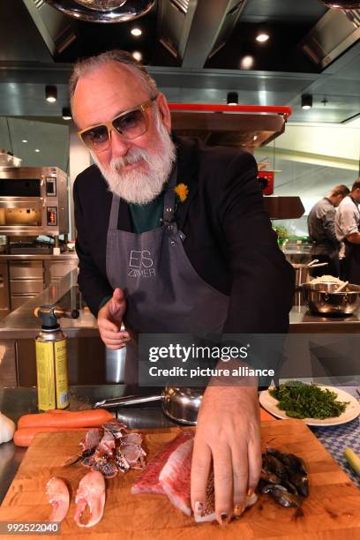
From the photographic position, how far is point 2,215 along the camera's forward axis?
15.2 feet

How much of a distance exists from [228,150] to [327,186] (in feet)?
20.1

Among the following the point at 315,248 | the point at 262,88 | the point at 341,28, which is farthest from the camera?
the point at 315,248

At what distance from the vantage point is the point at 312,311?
204 cm

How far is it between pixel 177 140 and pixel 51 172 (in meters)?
3.67

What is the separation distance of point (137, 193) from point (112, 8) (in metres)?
0.64

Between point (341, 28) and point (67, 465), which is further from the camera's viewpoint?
point (341, 28)

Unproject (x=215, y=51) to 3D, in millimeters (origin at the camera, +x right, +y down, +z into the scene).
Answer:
(313, -1912, 3645)

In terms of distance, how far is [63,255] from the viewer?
4699 millimetres

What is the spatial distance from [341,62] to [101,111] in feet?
10.7

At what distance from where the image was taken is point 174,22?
279 centimetres

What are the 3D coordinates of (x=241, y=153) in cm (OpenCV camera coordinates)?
(17, -32, 115)

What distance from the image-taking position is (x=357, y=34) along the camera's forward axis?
2.66 meters

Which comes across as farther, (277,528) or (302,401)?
(302,401)

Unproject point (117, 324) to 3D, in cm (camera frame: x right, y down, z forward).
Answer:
(-17, 15, 111)

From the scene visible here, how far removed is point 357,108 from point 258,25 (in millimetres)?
2660

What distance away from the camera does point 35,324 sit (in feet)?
5.94

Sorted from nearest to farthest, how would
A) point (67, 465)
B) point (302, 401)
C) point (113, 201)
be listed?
point (67, 465) < point (302, 401) < point (113, 201)

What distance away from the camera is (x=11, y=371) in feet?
5.98

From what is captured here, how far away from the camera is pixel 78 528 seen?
25.2 inches

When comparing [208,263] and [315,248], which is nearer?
[208,263]

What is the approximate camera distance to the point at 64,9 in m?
1.34

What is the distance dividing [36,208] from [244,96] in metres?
2.63
